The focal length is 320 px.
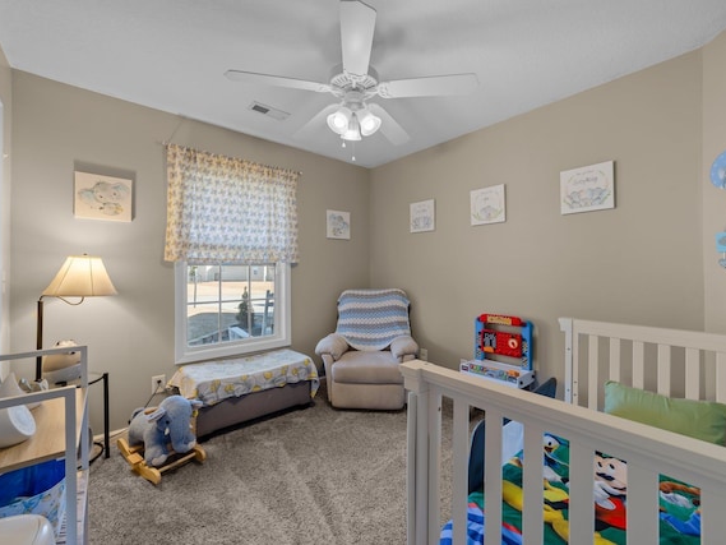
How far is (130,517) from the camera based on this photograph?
163 cm

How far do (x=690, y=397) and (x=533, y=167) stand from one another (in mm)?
1741

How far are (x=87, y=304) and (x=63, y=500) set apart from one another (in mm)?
1583

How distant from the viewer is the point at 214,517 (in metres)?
1.63

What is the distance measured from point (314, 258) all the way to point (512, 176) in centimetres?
206

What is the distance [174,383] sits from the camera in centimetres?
253

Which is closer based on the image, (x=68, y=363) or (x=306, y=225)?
(x=68, y=363)

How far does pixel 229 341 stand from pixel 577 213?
3.07 m

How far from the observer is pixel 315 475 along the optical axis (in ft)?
6.40

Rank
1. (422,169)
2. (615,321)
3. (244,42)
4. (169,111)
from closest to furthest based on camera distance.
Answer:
(244,42)
(615,321)
(169,111)
(422,169)

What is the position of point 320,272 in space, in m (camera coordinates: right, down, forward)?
(-0.46, 0.00, 3.58)

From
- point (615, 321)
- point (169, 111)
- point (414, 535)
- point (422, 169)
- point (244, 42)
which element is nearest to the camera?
point (414, 535)

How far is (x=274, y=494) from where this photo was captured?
5.89 ft

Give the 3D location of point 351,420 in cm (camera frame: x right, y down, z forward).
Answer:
(-9, 121, 266)

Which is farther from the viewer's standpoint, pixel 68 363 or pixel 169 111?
pixel 169 111

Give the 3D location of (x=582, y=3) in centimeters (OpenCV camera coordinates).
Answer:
(102, -125, 149)

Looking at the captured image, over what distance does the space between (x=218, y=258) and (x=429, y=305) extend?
2.07m

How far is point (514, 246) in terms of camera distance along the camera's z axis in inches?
105

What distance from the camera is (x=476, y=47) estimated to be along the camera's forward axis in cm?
178

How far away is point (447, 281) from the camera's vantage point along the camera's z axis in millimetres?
3175

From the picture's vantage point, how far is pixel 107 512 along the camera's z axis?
1.67m

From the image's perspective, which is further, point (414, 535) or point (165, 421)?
point (165, 421)

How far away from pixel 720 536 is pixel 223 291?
124 inches
